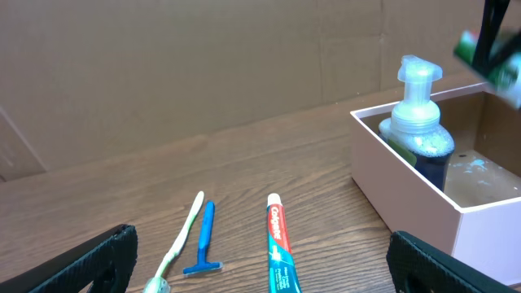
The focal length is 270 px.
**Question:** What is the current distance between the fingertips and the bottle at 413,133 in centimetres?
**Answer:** 22.2 centimetres

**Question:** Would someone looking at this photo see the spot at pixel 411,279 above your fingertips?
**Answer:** no

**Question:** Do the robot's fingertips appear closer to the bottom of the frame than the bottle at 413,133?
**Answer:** yes

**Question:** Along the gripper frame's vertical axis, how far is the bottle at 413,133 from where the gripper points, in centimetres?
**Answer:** down by 2.8 centimetres

